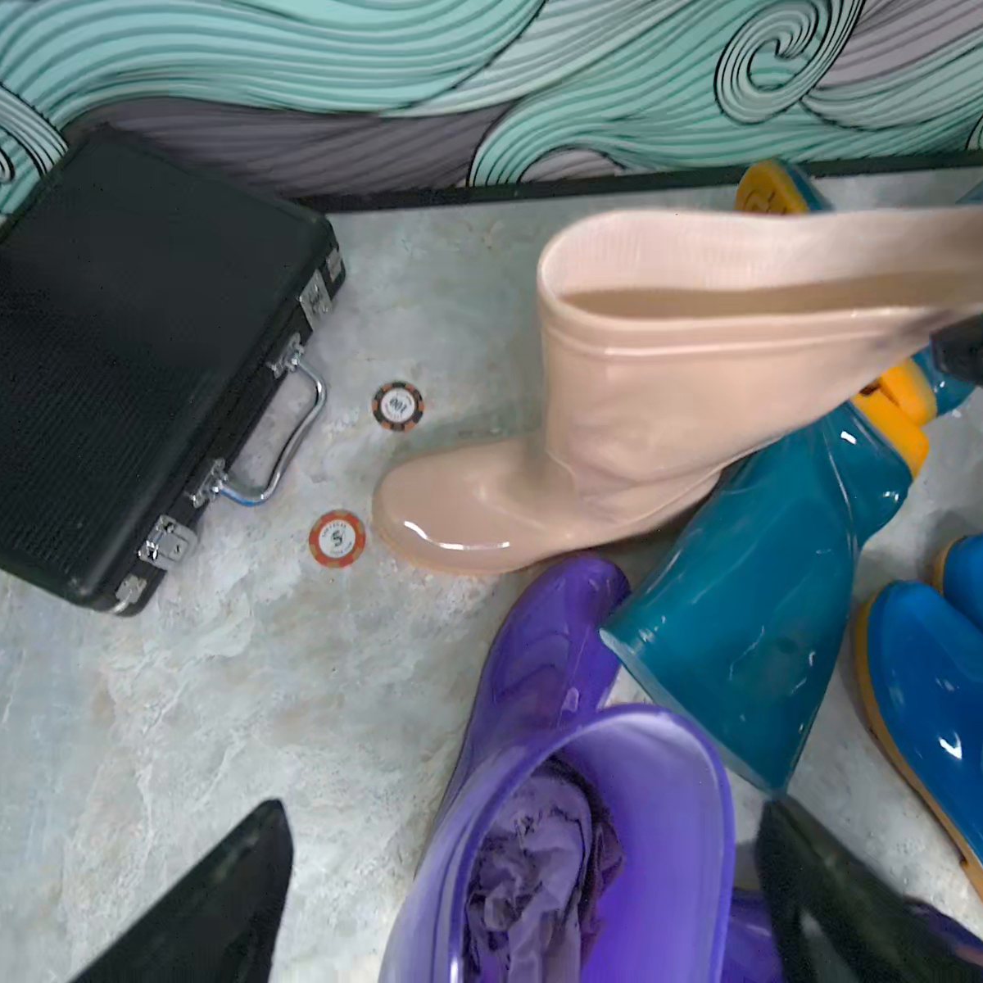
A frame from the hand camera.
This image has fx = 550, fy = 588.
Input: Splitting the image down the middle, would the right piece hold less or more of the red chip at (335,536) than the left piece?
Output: less
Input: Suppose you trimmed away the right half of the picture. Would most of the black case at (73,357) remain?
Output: yes
